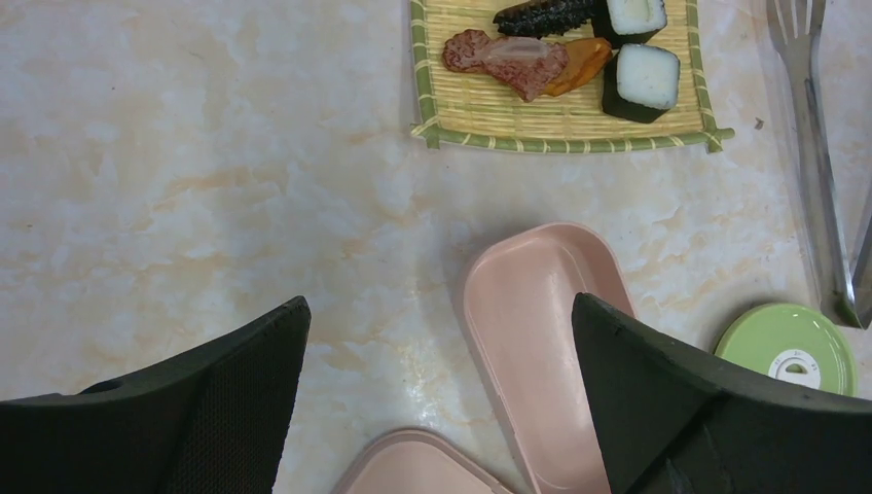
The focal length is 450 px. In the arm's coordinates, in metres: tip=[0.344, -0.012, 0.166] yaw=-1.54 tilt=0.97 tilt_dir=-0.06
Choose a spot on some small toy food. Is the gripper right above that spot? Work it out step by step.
Small toy food: at (524, 62)
Where the gripper would land: (413, 296)
Gap right in the image: about 0.068 m
Gap up in the image: about 0.149 m
Image right, in the arm's axes = (cos(yaw), sin(yaw)) = (cos(-1.54), sin(-1.54)) = (0.031, -1.000)
Image up, in the arm's axes = (-sin(yaw), cos(yaw)) = (1.000, 0.031)
Move = gap right * image right + gap up * image up = 0.068 * (0.031, -1.000) + 0.149 * (1.000, 0.031) = (0.151, -0.063) m
New position = tip + move = (0.344, -0.012) + (0.151, -0.063) = (0.495, -0.075) m
Length of the move = sqrt(0.151^2 + (-0.063)^2) = 0.164 m
Lined up (within 0.02 m)? 0.164 >= 0.02, so no
